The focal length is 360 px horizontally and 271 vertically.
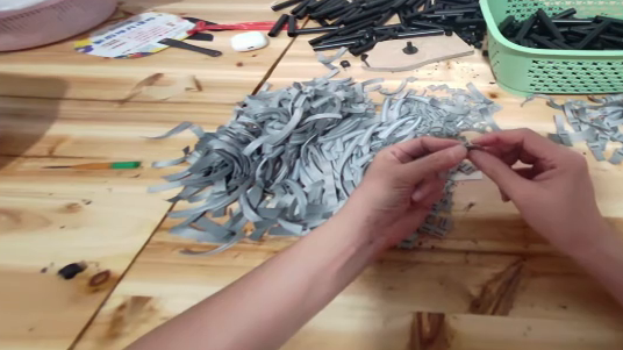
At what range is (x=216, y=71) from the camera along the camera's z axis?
0.566 m

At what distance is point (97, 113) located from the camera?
0.568 metres

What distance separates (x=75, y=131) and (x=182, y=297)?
1.026ft

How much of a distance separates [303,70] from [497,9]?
30.4 cm

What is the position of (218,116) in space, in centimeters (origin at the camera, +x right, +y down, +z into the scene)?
(-11.4, -9.7, 50.5)

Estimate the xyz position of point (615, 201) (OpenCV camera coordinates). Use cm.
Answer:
(28.5, 4.8, 31.6)

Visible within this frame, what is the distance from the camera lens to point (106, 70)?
62.6cm

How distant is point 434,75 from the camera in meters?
0.459

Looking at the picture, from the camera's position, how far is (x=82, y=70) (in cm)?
64.1

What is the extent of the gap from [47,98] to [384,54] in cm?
46.4

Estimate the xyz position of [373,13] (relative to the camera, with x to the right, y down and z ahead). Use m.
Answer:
(0.085, -0.351, 0.556)

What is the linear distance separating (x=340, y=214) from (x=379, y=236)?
0.037 meters

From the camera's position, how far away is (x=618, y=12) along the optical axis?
350mm

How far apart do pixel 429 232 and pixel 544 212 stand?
12.5 centimetres

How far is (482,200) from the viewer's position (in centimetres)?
35.8

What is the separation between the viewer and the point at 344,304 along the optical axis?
352 millimetres

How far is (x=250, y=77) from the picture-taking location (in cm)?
54.3

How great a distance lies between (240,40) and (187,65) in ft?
0.296
